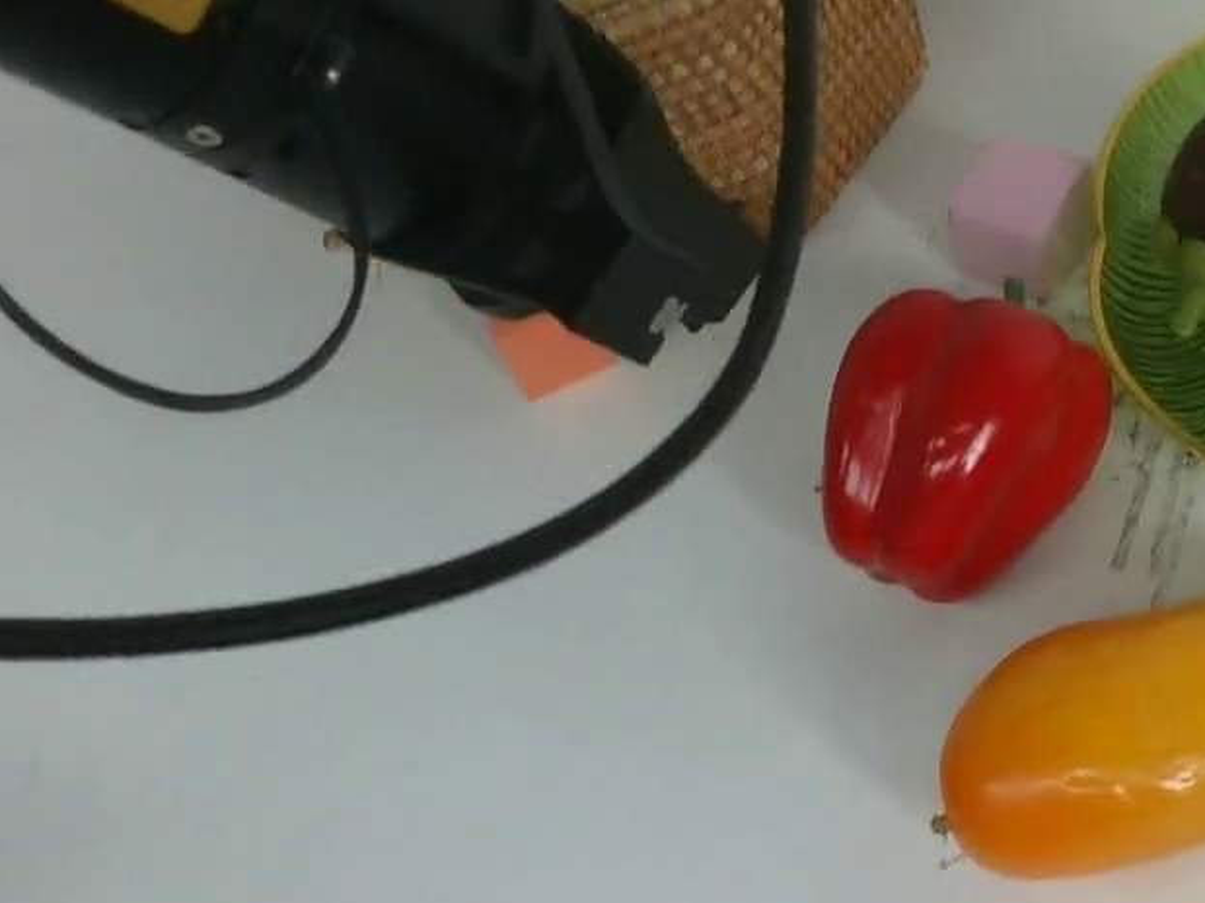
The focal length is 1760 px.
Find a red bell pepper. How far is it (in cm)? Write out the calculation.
Position in the image: (968, 421)
Edges: (897, 582), (1014, 306)
Size in the image = sqrt((1014 - 897)^2 + (582 - 306)^2) = 300 px
Actual size: about 8.5 cm
Depth = focal length * actual size / size in the image = 1760 * 8.5 / 300 = 49.9 cm
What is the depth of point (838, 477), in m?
0.51
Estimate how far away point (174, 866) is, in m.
0.57
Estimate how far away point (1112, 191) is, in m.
0.55
